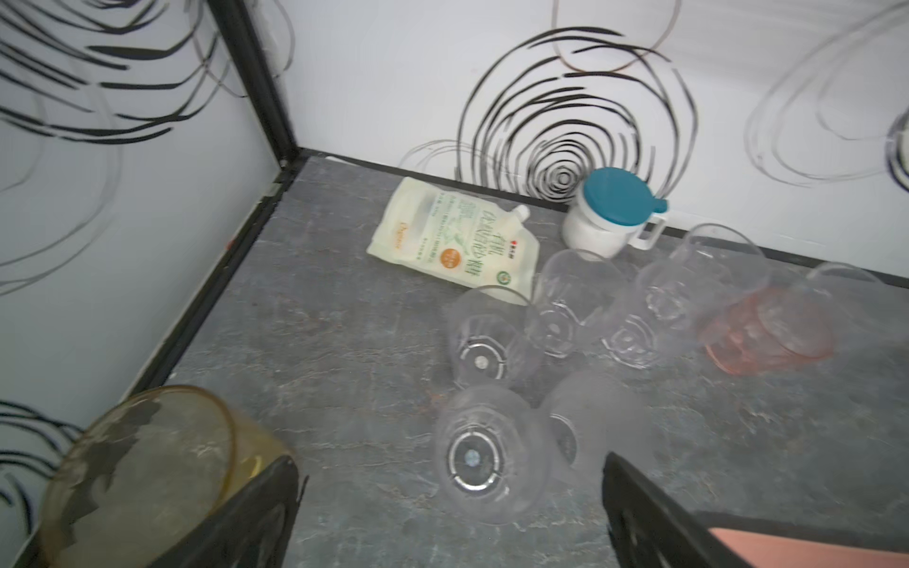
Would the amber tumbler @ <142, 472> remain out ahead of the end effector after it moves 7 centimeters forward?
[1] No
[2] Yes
[1] No
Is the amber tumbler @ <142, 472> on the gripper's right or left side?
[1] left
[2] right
[1] left
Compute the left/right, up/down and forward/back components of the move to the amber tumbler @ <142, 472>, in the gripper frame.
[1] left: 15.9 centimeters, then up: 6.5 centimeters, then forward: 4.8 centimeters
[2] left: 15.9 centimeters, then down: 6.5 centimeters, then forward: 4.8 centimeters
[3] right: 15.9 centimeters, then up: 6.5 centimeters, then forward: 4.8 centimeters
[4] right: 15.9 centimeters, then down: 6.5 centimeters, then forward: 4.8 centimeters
[2] left: 15.9 centimeters, then down: 6.5 centimeters, then forward: 4.8 centimeters
